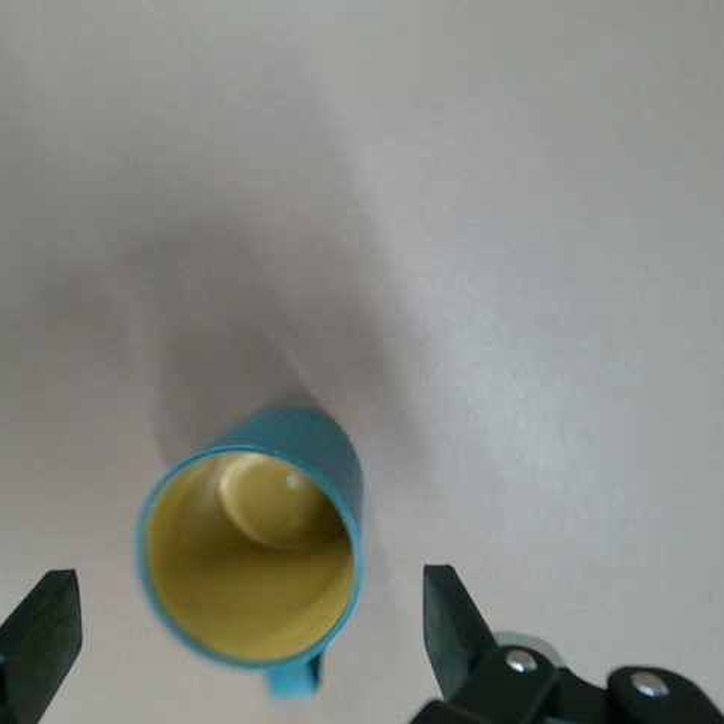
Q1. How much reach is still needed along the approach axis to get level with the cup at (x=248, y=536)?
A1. roughly 11.3 centimeters

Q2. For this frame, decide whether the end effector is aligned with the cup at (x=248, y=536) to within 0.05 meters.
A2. yes

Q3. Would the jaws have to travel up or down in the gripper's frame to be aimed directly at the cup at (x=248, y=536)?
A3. down

